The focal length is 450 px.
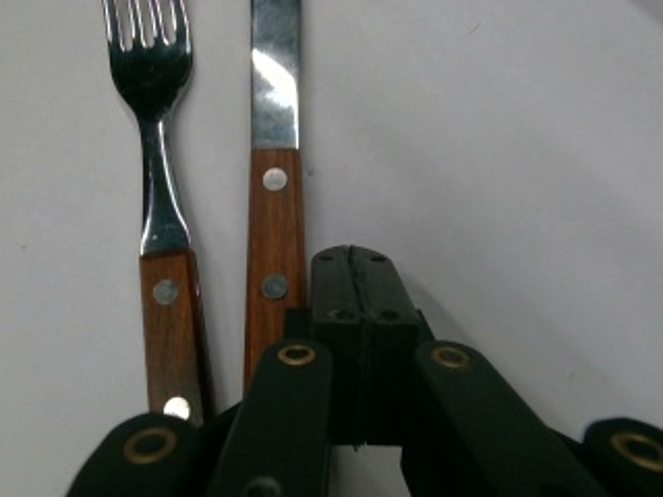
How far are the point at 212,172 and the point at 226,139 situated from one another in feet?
0.034

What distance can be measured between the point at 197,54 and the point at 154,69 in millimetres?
13

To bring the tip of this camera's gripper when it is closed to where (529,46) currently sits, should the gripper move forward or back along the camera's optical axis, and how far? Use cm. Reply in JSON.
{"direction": "forward", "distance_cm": 2.5}

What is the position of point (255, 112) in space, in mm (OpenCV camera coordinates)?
(-21, -38, 124)

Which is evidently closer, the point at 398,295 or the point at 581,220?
the point at 398,295

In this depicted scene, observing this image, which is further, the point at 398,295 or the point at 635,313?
the point at 635,313

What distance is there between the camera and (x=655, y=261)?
12.2 centimetres

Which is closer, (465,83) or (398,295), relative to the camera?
(398,295)

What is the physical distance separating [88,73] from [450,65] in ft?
0.344

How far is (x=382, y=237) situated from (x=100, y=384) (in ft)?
0.257

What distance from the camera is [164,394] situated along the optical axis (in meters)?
0.102

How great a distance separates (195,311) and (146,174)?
0.039 meters

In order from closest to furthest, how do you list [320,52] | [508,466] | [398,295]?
1. [508,466]
2. [398,295]
3. [320,52]

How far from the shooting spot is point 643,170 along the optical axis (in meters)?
0.128

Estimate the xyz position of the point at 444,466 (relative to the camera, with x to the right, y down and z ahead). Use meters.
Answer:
(0.015, 0.029, 0.061)

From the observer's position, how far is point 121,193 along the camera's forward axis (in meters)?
0.116

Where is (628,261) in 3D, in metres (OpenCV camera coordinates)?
(0.077, 0.003, 0.122)

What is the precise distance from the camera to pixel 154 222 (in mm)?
113

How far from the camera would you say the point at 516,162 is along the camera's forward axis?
12.7 cm

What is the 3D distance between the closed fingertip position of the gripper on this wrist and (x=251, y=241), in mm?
23

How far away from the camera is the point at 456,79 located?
0.132 m

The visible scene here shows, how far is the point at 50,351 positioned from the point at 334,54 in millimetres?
110

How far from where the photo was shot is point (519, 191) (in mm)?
125

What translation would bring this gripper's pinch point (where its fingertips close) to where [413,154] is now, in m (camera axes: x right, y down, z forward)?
(0.021, -0.032, 0.012)

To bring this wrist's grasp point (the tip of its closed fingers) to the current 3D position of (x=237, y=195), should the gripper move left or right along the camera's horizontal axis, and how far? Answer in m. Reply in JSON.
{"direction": "left", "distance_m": 0.027}

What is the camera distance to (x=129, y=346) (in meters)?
0.106

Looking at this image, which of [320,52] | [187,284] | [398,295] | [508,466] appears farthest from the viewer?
[320,52]
